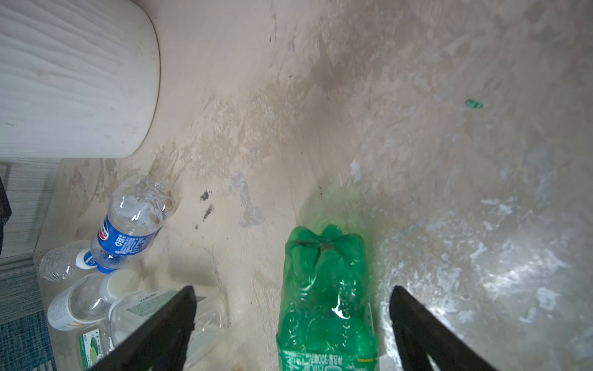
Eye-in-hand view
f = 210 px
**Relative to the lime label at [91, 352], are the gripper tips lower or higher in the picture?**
Higher

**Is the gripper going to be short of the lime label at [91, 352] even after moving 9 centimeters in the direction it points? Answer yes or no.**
Yes

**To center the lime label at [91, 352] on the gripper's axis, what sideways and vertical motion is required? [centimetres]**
left 32 / down 28

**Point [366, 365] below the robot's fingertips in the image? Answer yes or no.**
Yes

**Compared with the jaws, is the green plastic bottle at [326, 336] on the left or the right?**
right

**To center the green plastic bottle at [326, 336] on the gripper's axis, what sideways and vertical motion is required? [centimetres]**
right 2 / down 6

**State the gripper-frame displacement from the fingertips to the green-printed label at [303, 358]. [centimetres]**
right 1 / down 7 / forward 1

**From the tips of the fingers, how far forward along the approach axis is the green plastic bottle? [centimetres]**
2

